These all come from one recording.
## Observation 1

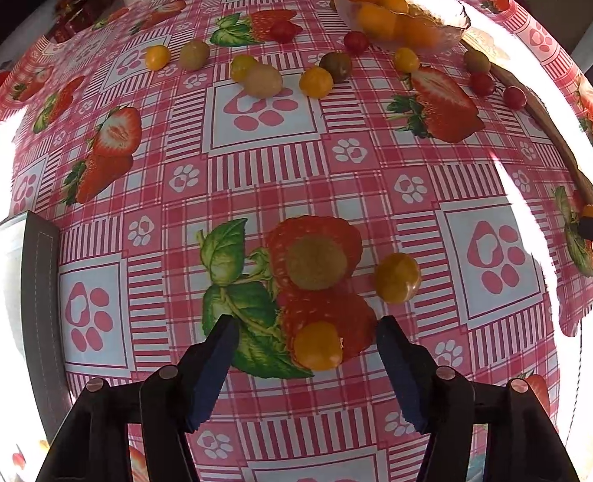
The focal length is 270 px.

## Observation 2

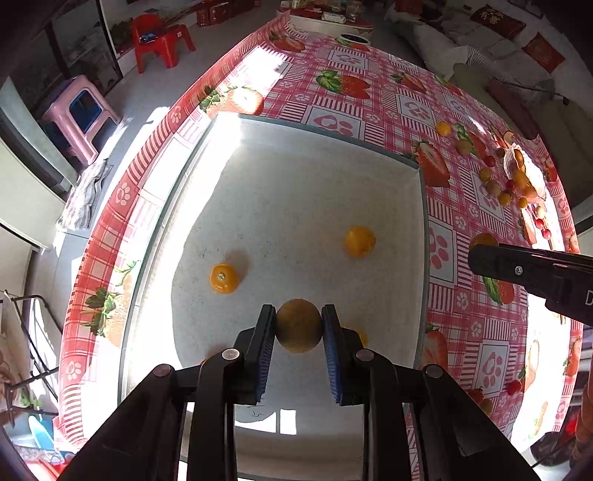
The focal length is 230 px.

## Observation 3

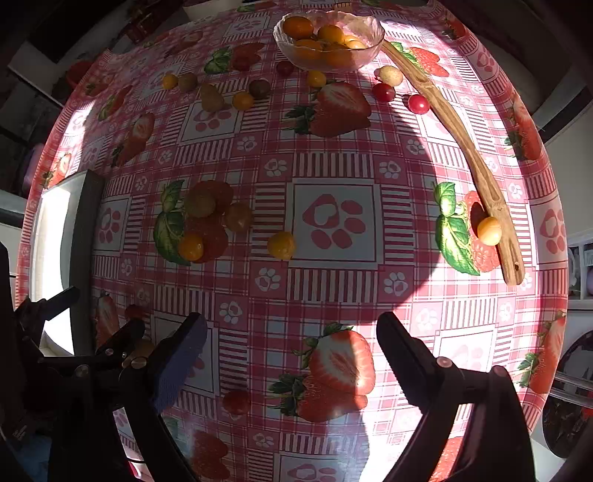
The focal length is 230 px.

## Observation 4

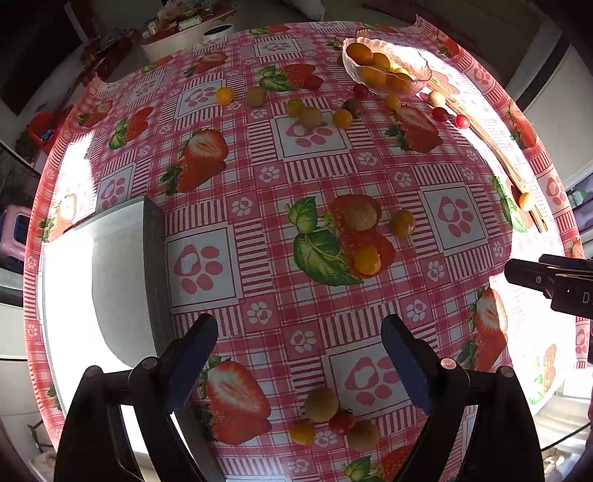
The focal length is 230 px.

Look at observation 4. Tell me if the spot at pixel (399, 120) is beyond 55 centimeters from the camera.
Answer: No.
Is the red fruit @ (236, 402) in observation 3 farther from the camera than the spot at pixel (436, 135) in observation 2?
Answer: No.
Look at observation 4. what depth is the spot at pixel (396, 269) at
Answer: Roughly 18 centimeters.
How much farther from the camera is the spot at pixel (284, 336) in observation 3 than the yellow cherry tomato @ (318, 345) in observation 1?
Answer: 6 centimeters.
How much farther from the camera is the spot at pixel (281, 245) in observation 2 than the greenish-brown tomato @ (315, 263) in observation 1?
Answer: 7 centimeters.
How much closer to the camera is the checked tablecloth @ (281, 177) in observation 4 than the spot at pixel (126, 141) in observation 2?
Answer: 64 centimeters.
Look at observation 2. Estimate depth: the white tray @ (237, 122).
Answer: Roughly 19 centimeters.
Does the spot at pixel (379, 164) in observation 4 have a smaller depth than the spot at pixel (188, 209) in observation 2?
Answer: No.
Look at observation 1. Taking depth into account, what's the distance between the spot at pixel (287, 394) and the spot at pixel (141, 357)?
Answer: Roughly 8 centimeters.
